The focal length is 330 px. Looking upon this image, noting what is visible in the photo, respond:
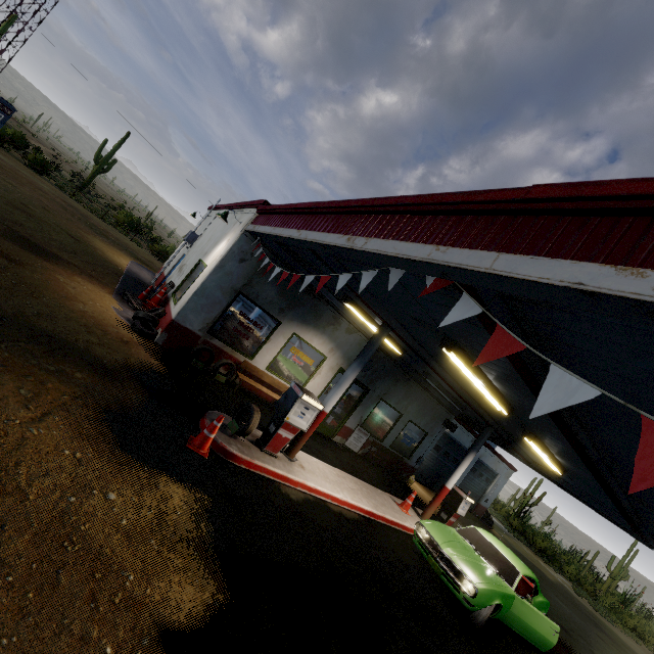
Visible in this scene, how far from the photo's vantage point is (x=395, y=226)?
3879mm

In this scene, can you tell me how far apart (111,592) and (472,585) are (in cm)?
687

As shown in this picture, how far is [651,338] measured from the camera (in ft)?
7.92

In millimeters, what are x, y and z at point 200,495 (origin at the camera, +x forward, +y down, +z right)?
(4828, 2482, -1863)

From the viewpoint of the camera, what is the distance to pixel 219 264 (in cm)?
927

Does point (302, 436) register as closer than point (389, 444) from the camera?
Yes

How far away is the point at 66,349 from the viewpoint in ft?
18.4

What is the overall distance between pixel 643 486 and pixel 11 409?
557 centimetres

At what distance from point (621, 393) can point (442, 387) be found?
8.90m

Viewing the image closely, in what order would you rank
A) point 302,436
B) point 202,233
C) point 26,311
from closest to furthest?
point 26,311 → point 302,436 → point 202,233

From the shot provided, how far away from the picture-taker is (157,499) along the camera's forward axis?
13.5 feet

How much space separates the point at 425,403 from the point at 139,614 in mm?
13811

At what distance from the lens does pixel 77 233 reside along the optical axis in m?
14.4

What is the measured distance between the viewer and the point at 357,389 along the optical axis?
13133 mm

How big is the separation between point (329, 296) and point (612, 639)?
2579 centimetres

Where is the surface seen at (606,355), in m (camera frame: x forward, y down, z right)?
(3.00, 0.26, 2.57)

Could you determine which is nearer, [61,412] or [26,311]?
[61,412]

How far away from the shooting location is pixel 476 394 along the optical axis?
357 inches

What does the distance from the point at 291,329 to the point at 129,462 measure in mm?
6944

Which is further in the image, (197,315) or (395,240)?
(197,315)

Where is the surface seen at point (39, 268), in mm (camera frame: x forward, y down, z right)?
(8008, -1439, -7044)

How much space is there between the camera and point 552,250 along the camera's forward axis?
2283 millimetres

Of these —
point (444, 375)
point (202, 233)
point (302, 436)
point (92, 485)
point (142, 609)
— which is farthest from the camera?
point (202, 233)
